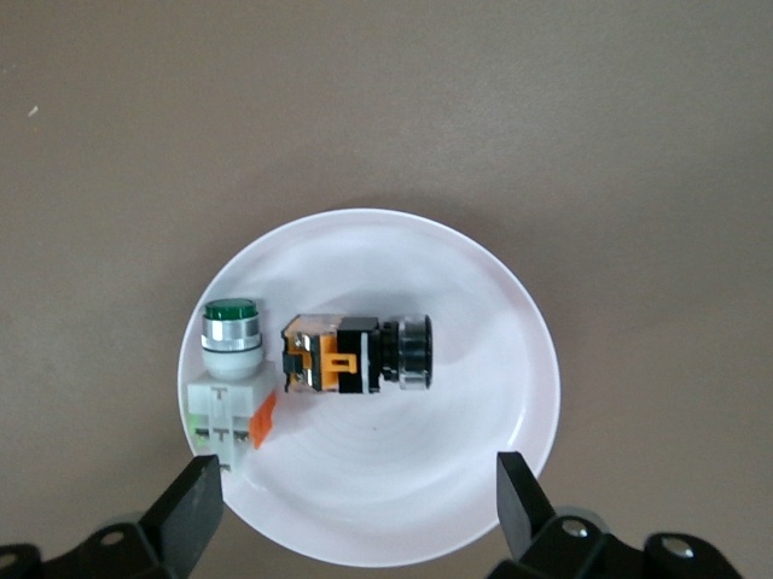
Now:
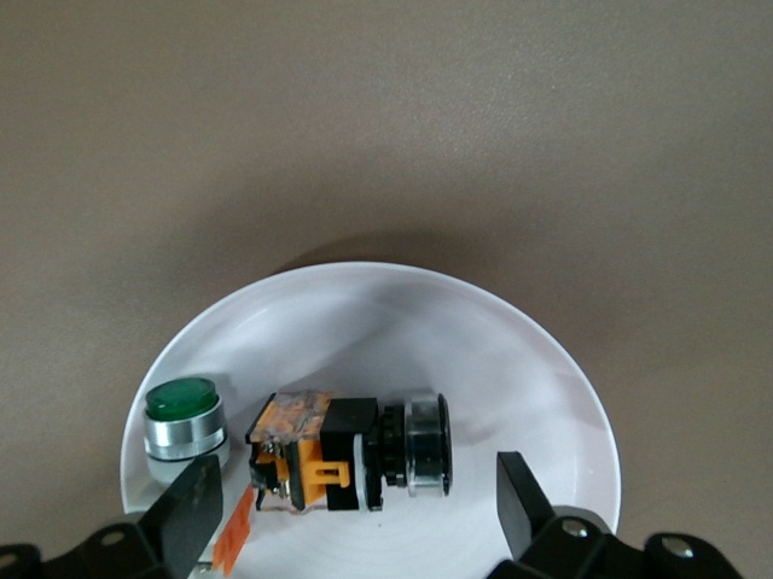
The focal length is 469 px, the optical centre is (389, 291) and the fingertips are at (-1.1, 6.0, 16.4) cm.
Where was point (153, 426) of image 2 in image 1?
[210, 324]
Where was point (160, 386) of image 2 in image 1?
[214, 301]
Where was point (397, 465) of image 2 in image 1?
[392, 361]
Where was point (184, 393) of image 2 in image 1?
[233, 304]
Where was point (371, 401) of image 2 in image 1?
[374, 318]
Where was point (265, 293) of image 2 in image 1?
[297, 233]
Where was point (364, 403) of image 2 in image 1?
[368, 318]
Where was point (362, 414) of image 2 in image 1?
[368, 322]
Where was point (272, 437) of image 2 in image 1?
[300, 334]
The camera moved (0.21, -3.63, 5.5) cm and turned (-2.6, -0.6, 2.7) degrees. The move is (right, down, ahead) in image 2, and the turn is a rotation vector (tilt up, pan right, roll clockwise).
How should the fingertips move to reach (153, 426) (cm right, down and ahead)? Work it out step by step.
In image 1: (210, 324)
Lens distortion: small
Without the rotation = (210, 324) rotated by (2.6, 0.6, -2.7) degrees = (217, 311)
Parallax in y = 311 - 426 = -115 px
Pixels from centre = 311 - 291 = 20 px
Depth = (focal length * move down - pixels from centre * move ahead) / parallax = (469 * (-3.63) - 20 * 5.5) / (-115) = (-1702.47 - 110) / (-115) = -1812.47 / (-115) = 15.8 cm
Right of the camera = (x - centre x) * depth / focal length = (153 - 389) * 15.8 / 469 = -8.0 cm
Down from the camera = (y - centre y) * depth / focal length = (426 - 291) * 15.8 / 469 = 4.5 cm
Offset = (right, down, depth) - fingertips = (-8.0, 4.5, 15.8) - (-1.1, 6.0, 16.4) = (-6.9, -1.5, -0.6) cm
Is that point where the fingertips would close? no
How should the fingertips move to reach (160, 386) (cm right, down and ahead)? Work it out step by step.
In image 1: (214, 301)
Lens distortion: small
Without the rotation = (214, 301) rotated by (2.6, 0.6, -2.7) degrees = (220, 288)
Parallax in y = 288 - 386 = -98 px
Pixels from centre = 288 - 291 = -3 px
Depth = (focal length * move down - pixels from centre * move ahead) / parallax = (469 * (-3.63) - (-3) * 5.5) / (-98) = (-1702.47 - (-16.5)) / (-98) = -1685.97 / (-98) = 17.2 cm
Right of the camera = (x - centre x) * depth / focal length = (160 - 389) * 17.2 / 469 = -8.4 cm
Down from the camera = (y - centre y) * depth / focal length = (386 - 291) * 17.2 / 469 = 3.5 cm
Offset = (right, down, depth) - fingertips = (-8.4, 3.5, 17.2) - (-1.1, 6.0, 16.4) = (-7.3, -2.5, 0.8) cm
Is that point where the fingertips would close? no
